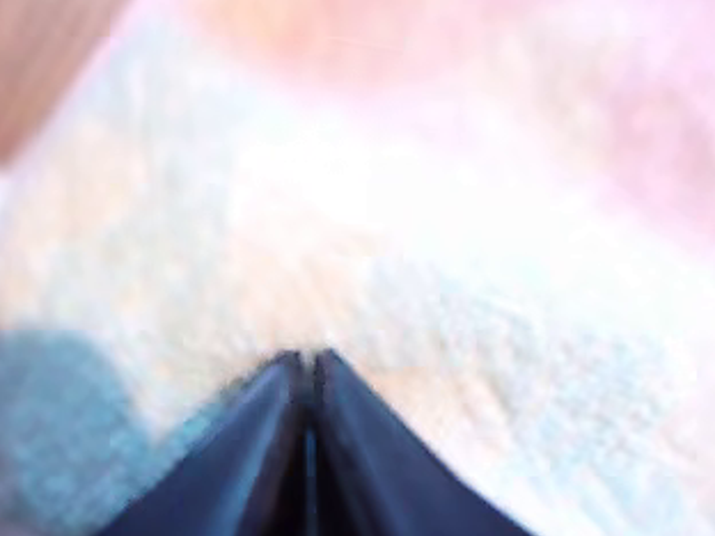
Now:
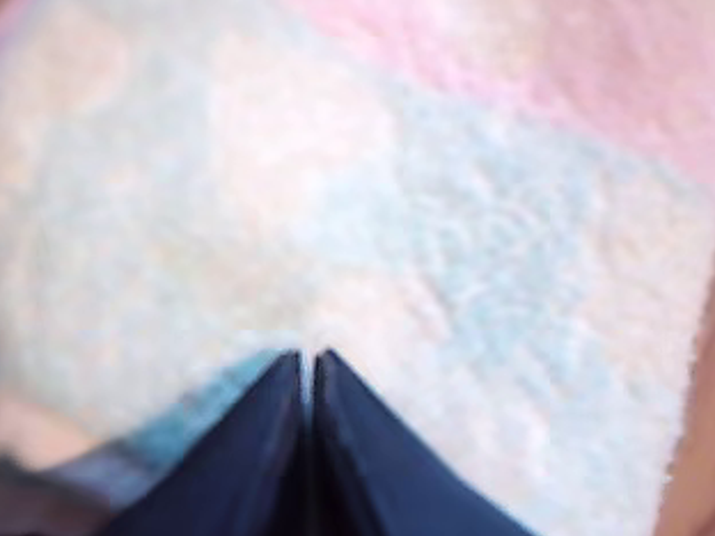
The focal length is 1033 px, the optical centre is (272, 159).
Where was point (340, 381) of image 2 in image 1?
on the gripper
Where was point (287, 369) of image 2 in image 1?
on the gripper
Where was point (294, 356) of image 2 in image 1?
moved
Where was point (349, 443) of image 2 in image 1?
on the gripper
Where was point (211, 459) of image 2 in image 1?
on the gripper
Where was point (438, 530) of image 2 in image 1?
on the gripper
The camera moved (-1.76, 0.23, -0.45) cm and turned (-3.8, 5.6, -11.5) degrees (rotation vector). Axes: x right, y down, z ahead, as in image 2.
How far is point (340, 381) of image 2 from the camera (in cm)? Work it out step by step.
Same point in image 1: it moves with the camera, so can't triangulate
Depth by eye ≈ 12.0 cm
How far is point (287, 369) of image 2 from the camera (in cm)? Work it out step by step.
Same point in image 1: it moves with the camera, so can't triangulate
Depth by eye ≈ 12.4 cm
